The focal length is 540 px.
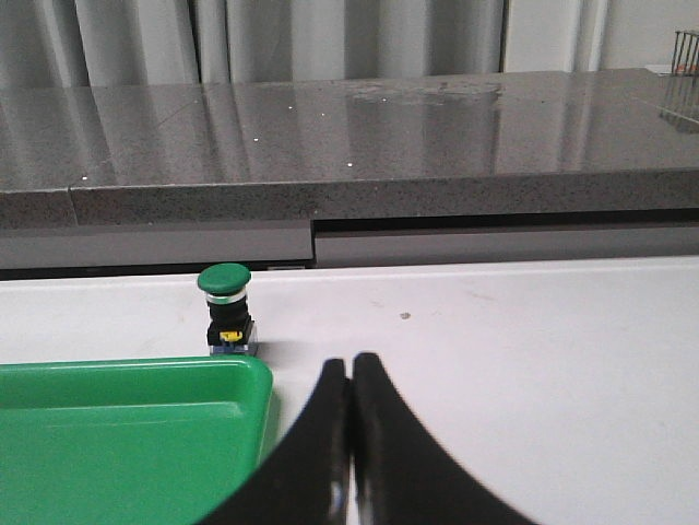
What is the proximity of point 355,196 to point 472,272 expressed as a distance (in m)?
0.143

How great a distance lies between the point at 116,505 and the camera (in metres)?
0.312

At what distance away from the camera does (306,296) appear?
514 millimetres

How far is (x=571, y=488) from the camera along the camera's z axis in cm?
31.4

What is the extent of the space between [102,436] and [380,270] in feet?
0.972

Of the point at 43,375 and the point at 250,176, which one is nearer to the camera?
the point at 43,375

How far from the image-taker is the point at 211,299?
389 mm

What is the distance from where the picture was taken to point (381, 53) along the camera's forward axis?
111.0 cm

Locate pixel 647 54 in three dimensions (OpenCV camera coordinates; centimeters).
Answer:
(58.3, -37.9, 105.1)

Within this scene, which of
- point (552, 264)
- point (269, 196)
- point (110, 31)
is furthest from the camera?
point (110, 31)

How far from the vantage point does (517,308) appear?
483 mm

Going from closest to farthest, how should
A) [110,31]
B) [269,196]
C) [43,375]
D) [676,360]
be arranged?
[43,375]
[676,360]
[269,196]
[110,31]

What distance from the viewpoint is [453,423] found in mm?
362

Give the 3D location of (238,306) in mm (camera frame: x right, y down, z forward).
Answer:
(-79, 42, 396)

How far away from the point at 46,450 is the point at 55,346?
0.127 metres

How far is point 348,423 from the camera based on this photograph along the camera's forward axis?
0.086 metres

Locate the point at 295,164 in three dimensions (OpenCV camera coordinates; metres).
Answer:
(-0.053, -0.089, 0.565)

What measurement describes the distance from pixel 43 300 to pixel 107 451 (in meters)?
0.241

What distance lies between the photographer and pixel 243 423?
1.209 ft

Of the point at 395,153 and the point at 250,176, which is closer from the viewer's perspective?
the point at 250,176

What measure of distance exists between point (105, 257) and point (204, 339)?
182 millimetres

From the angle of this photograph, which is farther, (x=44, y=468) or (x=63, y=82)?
(x=63, y=82)

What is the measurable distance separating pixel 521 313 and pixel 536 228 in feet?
0.376
